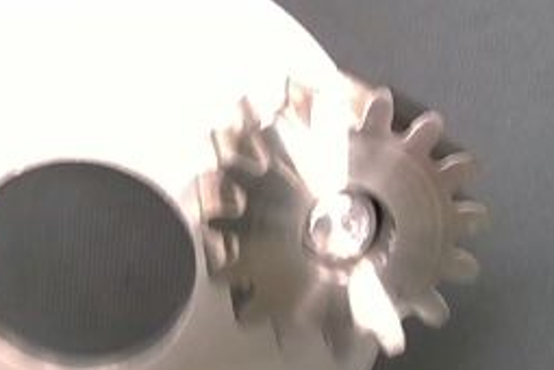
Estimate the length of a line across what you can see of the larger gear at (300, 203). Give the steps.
True span ≈ 4.5 cm
Edge pixels: (209, 180), (457, 244)
Apparent span = √((457 - 209)² + (244 - 180)²) = 256 px
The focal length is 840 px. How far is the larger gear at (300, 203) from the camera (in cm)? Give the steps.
Distance from the camera = focal length × true span / apparent span = 840 × 4.5 / 256 = 14.8 cm
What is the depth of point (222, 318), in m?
0.189
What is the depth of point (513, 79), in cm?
18.1
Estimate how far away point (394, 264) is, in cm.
14.7
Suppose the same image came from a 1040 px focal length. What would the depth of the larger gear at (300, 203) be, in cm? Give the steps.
Distance from the camera = focal length × true span / apparent span = 1040 × 4.5 / 256 = 18.3 cm
